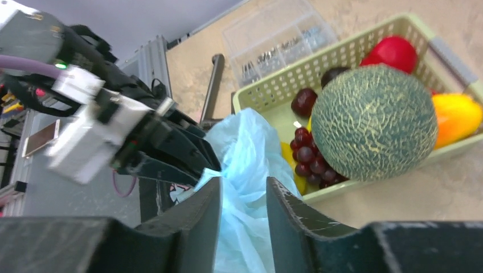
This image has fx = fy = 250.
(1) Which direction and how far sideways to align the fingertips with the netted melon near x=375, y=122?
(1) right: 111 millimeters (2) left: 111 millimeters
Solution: 1
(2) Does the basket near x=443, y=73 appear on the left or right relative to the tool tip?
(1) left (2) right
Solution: 2
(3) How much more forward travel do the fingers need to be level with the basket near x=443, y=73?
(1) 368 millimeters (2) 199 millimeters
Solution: 2
